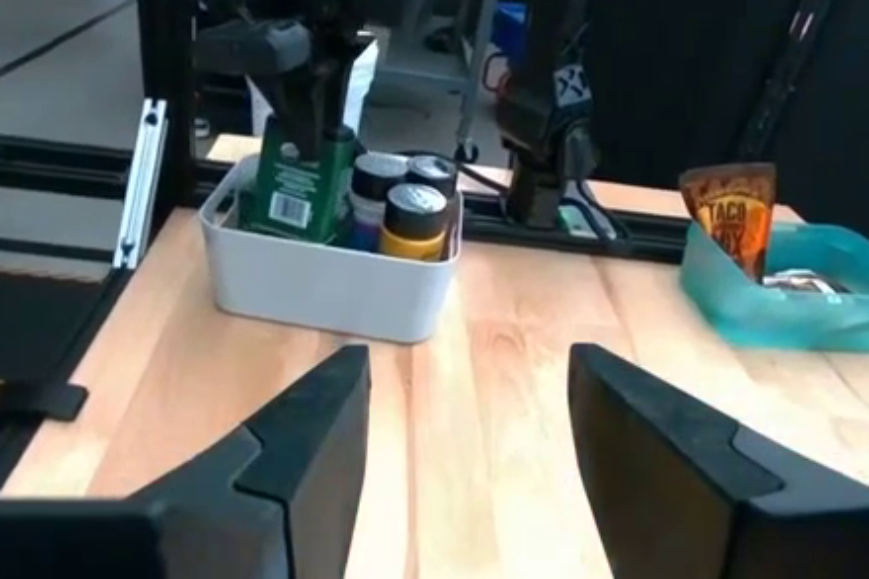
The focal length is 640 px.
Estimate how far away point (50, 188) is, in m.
0.61
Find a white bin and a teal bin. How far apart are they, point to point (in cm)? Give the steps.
White bin: at (285, 281), depth ≈ 47.0 cm
Teal bin: at (771, 317), depth ≈ 54.6 cm
Offset in the image plane ≈ 40.5 cm
Depth offset = 54.6 - 47.0 = 7.6 cm
Total distance = √(offset in the image plane² + depth offset²) = √(40.5² + 7.6²) = 41.2 cm
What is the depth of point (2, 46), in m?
3.11
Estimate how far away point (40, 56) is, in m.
3.10
